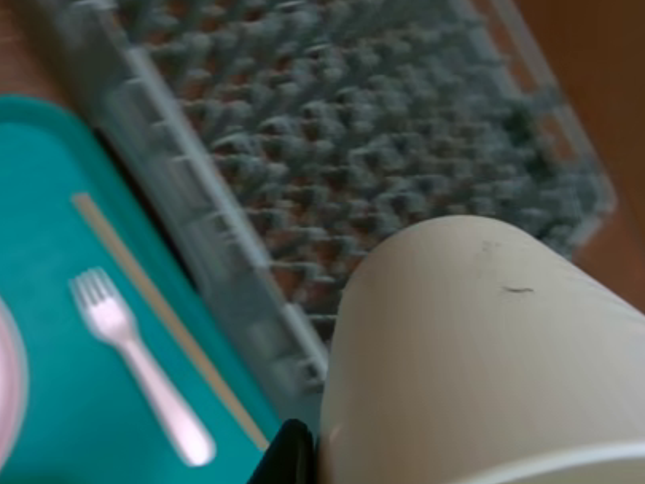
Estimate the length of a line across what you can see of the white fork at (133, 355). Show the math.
True size ≈ 16.0 cm
Endpoints: (81, 276), (205, 463)
Size in the image = √((205 - 81)² + (463 - 276)²) = 224 px
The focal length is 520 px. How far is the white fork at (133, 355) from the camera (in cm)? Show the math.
Distance from the camera = focal length · true size / size in the image = 520 · 16.0 / 224 = 37.1 cm
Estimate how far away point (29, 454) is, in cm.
32.0
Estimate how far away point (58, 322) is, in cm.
34.8
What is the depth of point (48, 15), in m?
0.356
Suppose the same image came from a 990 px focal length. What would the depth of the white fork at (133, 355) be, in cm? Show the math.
Distance from the camera = focal length · true size / size in the image = 990 · 16.0 / 224 = 70.7 cm
